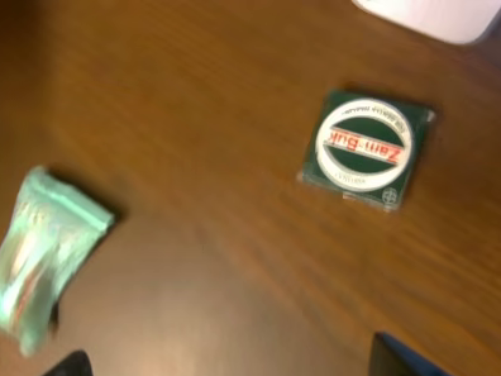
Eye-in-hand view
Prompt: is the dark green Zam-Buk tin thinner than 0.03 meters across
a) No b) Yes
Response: a

